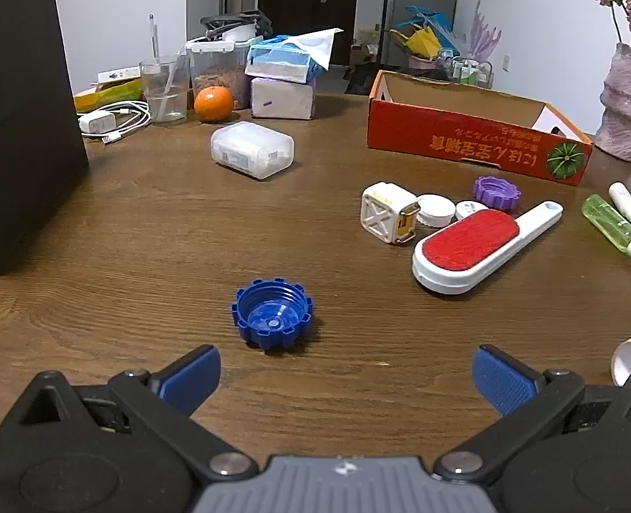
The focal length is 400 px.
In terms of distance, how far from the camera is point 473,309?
293mm

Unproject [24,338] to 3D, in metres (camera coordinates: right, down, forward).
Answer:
(-0.231, 0.064, 0.247)

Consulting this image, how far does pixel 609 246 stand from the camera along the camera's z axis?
36.8cm

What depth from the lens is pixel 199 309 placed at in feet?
0.936

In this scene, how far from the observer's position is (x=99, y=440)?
0.201 ft

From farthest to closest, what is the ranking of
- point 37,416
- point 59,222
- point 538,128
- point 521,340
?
point 538,128, point 59,222, point 521,340, point 37,416

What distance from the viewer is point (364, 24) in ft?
13.670

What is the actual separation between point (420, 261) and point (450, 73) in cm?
205.8

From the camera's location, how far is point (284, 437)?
208 millimetres

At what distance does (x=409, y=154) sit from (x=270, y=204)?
0.226 metres

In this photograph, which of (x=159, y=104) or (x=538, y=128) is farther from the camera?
(x=538, y=128)

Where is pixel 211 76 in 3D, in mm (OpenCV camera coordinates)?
(-184, -307, 618)

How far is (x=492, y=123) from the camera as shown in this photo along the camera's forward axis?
46.7 centimetres

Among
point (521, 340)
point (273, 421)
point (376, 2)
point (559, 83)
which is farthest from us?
point (376, 2)

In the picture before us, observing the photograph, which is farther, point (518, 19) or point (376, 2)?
point (376, 2)

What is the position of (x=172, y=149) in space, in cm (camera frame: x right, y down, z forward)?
(-20.1, -14.6, 51.4)

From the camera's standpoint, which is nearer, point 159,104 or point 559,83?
point 159,104

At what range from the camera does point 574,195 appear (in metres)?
0.465

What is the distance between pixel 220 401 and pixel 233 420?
1.5 cm

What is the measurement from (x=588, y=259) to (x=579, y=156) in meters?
0.202

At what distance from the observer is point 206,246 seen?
34.5cm

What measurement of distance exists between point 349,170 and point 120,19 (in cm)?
283.8

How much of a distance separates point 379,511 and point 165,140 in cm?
58.4
